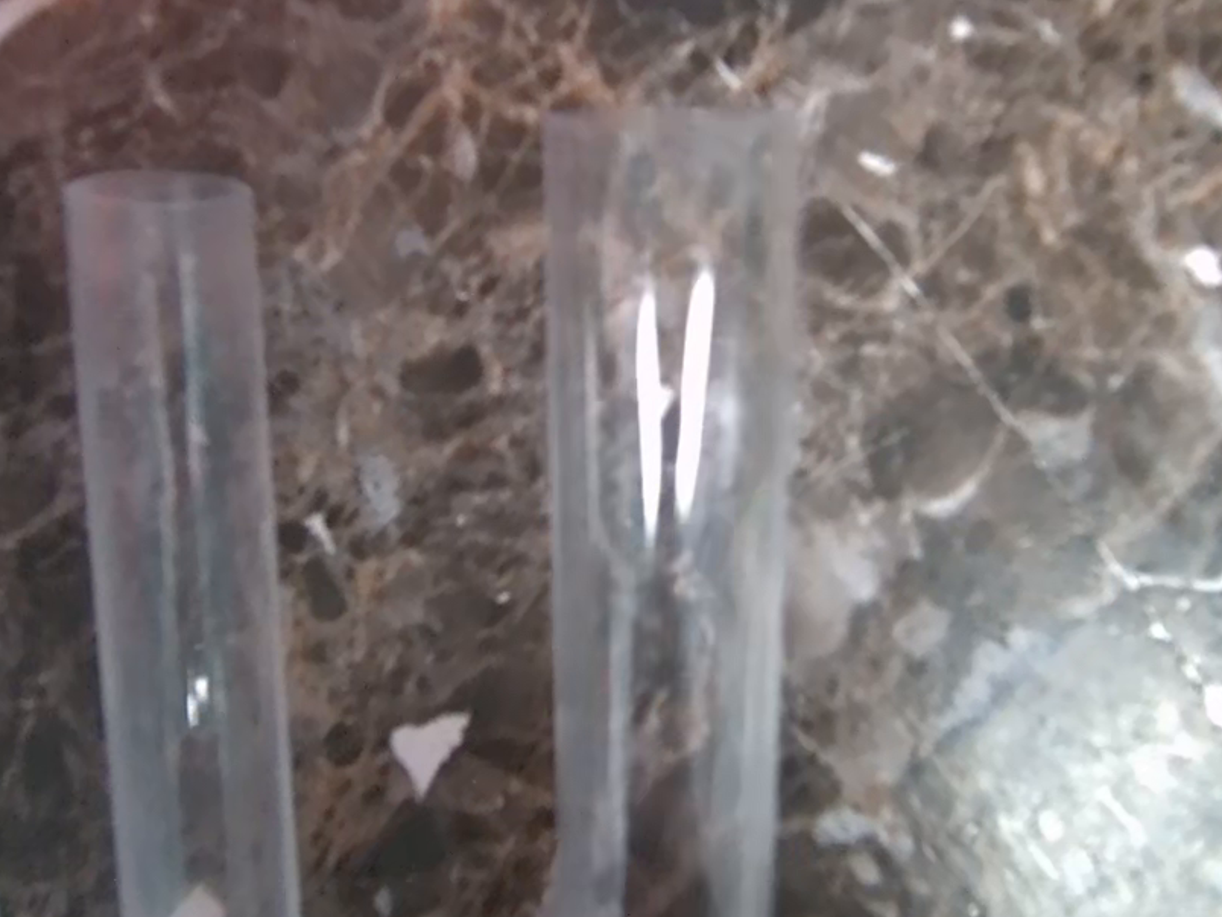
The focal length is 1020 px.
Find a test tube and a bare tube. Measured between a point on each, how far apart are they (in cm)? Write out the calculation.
Test tube: pixel (161, 237), depth ≈ 9.5 cm
Bare tube: pixel (689, 567), depth ≈ 9.2 cm
Offset in the image plane ≈ 5.6 cm
Depth offset = 9.5 - 9.2 = 0.3 cm
Total distance = sqrt(offset in the image plane^2 + depth offset^2) = sqrt(5.6^2 + 0.3^2) = 5.6 cm
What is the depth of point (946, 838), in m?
0.10
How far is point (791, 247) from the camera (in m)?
0.09
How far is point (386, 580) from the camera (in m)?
0.10
